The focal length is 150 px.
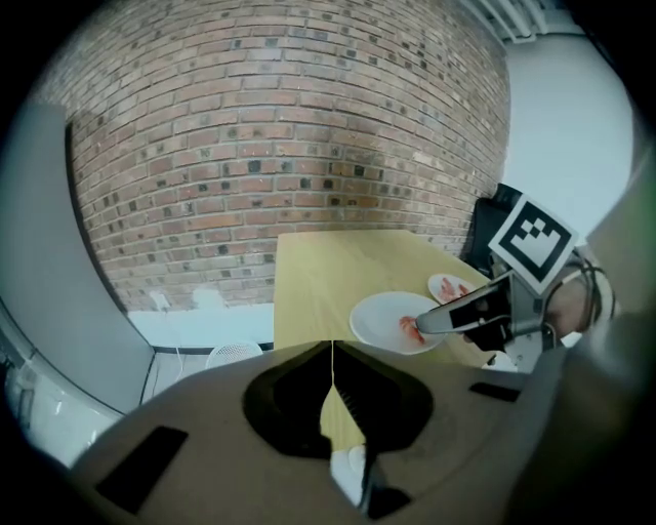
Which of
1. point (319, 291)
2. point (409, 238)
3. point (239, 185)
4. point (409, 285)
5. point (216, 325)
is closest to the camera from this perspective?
point (319, 291)

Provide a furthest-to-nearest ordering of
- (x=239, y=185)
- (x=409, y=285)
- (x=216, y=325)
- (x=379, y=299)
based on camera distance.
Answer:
(x=216, y=325)
(x=239, y=185)
(x=409, y=285)
(x=379, y=299)

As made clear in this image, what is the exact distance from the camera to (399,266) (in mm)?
405

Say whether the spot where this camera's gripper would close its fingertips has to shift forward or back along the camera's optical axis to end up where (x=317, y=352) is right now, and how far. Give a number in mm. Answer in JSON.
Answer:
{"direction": "back", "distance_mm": 23}

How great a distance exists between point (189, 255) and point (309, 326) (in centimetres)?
63.4

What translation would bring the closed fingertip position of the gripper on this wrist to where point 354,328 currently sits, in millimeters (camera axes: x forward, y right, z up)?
(100, 26, -39)

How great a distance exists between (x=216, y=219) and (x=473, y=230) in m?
1.59

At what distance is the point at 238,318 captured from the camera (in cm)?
72.8

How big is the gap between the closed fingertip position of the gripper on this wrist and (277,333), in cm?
14.4

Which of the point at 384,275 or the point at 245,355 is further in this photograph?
the point at 245,355

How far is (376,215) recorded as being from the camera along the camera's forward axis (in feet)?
2.18

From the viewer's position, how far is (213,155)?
37.3cm

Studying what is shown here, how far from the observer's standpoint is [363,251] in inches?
18.70

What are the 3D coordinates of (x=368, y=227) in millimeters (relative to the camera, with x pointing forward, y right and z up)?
(684, 173, 170)

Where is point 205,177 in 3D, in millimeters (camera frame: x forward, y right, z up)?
(400, -426, 295)

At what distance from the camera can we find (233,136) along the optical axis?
0.36 m

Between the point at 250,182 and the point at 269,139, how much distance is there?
15.5cm

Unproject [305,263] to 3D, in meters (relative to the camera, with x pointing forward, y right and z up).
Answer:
(0.397, -0.064, 0.003)

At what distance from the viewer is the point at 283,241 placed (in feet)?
1.70

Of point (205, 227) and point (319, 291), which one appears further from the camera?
point (205, 227)

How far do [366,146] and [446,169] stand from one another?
494 mm

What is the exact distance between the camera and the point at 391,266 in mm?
403

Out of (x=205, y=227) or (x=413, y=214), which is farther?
(x=413, y=214)

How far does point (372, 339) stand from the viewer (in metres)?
0.20

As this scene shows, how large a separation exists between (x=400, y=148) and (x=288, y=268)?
65.2 centimetres

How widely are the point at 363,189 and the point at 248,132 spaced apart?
1.531 feet

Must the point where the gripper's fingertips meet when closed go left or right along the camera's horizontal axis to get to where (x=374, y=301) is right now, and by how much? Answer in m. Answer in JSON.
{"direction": "right", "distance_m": 0.071}
